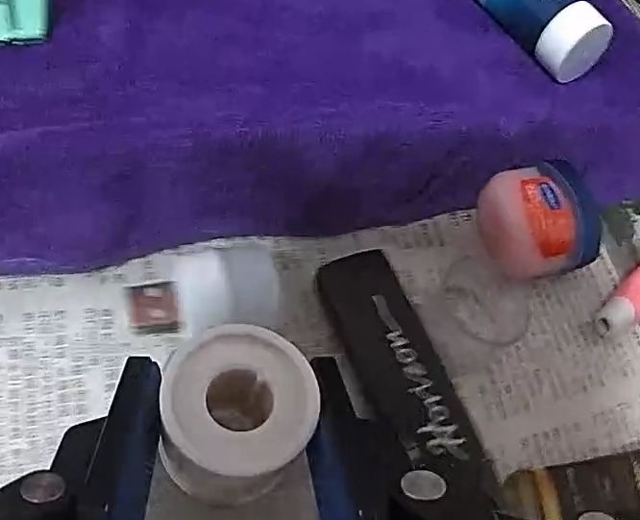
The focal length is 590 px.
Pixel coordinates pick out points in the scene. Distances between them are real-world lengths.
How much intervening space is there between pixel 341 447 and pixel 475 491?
0.02m

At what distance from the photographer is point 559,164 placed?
0.592 ft

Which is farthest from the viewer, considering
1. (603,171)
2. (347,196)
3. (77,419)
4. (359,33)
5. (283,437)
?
(359,33)

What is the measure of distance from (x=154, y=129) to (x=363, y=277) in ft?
0.21

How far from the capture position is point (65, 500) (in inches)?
2.75

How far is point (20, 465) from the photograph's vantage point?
4.52 inches

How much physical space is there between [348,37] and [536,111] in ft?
0.27

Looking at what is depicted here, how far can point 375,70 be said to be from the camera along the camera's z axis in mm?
207

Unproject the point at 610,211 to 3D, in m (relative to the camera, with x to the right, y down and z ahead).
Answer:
(0.114, -0.017, 0.210)

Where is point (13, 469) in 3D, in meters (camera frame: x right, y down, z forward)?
(-0.067, 0.049, 0.114)

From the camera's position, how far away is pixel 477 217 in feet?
0.62

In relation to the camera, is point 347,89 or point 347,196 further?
point 347,89

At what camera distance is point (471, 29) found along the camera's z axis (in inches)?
9.49

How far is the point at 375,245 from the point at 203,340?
7.9 cm

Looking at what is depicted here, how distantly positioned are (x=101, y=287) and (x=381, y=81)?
12.2cm

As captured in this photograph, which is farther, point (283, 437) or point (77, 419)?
point (77, 419)

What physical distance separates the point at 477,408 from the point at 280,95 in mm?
114

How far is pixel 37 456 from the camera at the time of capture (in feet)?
0.38

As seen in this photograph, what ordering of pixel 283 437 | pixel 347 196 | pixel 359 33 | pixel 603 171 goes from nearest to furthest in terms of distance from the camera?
pixel 283 437, pixel 347 196, pixel 603 171, pixel 359 33

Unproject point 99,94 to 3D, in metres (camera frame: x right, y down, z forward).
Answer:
(-0.068, -0.051, 0.169)

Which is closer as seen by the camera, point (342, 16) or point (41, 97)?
point (41, 97)

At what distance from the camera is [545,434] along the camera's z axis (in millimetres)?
154

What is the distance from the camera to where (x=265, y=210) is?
15.2 centimetres
